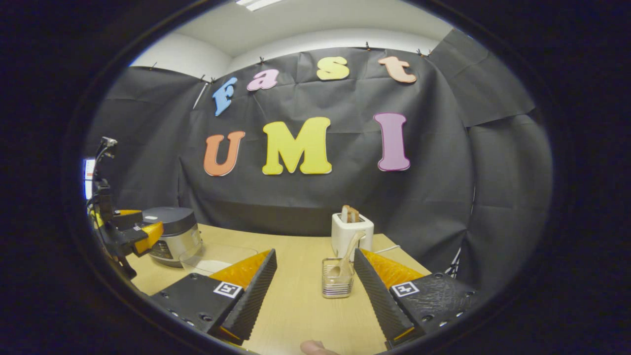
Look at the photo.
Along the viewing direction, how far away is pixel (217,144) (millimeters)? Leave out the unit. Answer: 900
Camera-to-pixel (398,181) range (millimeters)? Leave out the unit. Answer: 679
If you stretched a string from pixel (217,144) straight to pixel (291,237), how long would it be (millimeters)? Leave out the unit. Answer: 817
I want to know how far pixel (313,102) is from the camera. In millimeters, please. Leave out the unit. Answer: 760
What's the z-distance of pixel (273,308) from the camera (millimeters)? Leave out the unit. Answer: 266
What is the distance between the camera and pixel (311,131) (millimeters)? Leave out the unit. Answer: 750
